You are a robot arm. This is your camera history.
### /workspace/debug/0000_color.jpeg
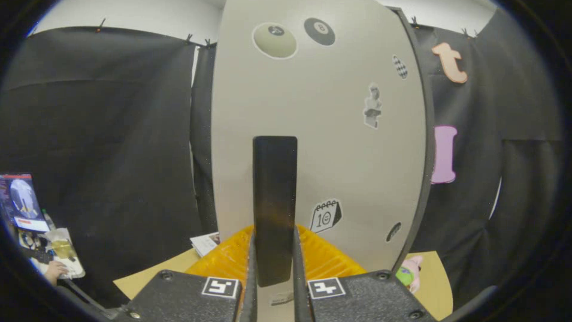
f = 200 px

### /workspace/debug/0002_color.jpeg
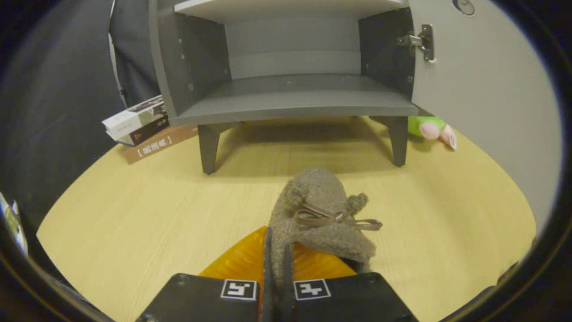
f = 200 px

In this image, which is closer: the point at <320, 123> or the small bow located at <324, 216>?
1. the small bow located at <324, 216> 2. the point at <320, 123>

1

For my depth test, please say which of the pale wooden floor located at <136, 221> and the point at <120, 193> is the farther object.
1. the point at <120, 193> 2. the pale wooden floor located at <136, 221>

1

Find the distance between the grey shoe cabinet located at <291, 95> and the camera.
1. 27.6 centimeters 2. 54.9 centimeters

1

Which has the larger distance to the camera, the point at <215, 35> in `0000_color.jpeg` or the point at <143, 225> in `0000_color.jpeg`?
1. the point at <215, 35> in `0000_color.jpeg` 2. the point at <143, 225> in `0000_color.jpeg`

1

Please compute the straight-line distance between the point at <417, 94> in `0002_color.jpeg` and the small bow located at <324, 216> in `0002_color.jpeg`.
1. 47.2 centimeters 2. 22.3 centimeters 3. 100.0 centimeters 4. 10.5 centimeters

2

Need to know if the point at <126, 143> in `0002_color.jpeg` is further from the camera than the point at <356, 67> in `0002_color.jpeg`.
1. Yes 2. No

2

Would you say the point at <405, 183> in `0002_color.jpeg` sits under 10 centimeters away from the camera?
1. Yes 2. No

2

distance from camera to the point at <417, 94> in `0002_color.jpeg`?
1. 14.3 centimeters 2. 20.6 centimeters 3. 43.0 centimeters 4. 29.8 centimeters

2

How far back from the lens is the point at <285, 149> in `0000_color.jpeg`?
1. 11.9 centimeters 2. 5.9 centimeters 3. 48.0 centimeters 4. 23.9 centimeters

1

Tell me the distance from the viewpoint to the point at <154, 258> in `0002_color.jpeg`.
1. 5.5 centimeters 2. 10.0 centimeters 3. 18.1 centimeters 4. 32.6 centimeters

3

